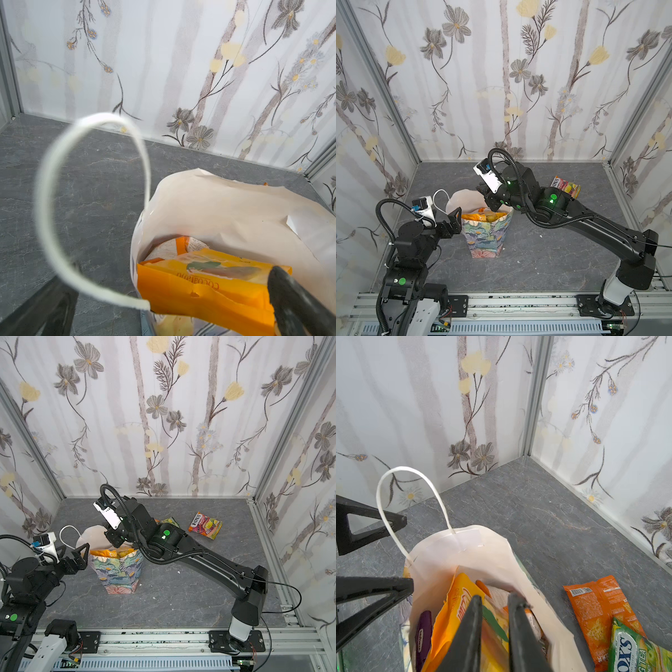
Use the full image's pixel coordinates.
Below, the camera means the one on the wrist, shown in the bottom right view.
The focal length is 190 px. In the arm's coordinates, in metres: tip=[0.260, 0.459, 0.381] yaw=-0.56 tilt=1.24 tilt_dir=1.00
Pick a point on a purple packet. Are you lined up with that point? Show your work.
Purple packet: pixel (423, 638)
Going straight down, the gripper lands at: (489, 658)
Gap right in the picture ≈ -0.085 m
Gap up in the picture ≈ 0.021 m
Picture right, in the arm's axes = (cos(yaw), sin(yaw)) = (cos(-0.56), sin(-0.56)) = (0.847, -0.531)
Picture up, in the arm's axes = (-sin(yaw), cos(yaw)) = (0.531, 0.847)
Move = gap right × picture right + gap up × picture up = -0.085 × (0.847, -0.531) + 0.021 × (0.531, 0.847) = (-0.061, 0.063) m
Goal = tip + move = (0.260, 0.459) + (-0.061, 0.063) = (0.199, 0.522) m
Distance to move = √((-0.061)² + 0.063²) = 0.088 m
Lined up (within 0.02 m)? 0.088 ≥ 0.02, so no
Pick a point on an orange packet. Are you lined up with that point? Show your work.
Orange packet: pixel (596, 612)
Going straight down, the gripper lands at: (489, 658)
Gap right in the picture ≈ 0.227 m
Gap up in the picture ≈ 0.087 m
Picture right, in the arm's axes = (cos(yaw), sin(yaw)) = (cos(-0.56), sin(-0.56)) = (0.847, -0.531)
Picture up, in the arm's axes = (-sin(yaw), cos(yaw)) = (0.531, 0.847)
Move = gap right × picture right + gap up × picture up = 0.227 × (0.847, -0.531) + 0.087 × (0.531, 0.847) = (0.238, -0.047) m
Goal = tip + move = (0.260, 0.459) + (0.238, -0.047) = (0.498, 0.412) m
Distance to move = √(0.238² + (-0.047)²) = 0.243 m
Lined up (within 0.02 m)? 0.243 ≥ 0.02, so no
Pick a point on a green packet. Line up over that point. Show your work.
Green packet: pixel (639, 649)
Going straight down, the gripper lands at: (489, 658)
Gap right in the picture ≈ 0.283 m
Gap up in the picture ≈ 0.025 m
Picture right, in the arm's axes = (cos(yaw), sin(yaw)) = (cos(-0.56), sin(-0.56)) = (0.847, -0.531)
Picture up, in the arm's axes = (-sin(yaw), cos(yaw)) = (0.531, 0.847)
Move = gap right × picture right + gap up × picture up = 0.283 × (0.847, -0.531) + 0.025 × (0.531, 0.847) = (0.253, -0.129) m
Goal = tip + move = (0.260, 0.459) + (0.253, -0.129) = (0.513, 0.330) m
Distance to move = √(0.253² + (-0.129)²) = 0.284 m
Lined up before the move (within 0.02 m)? 0.284 ≥ 0.02, so no
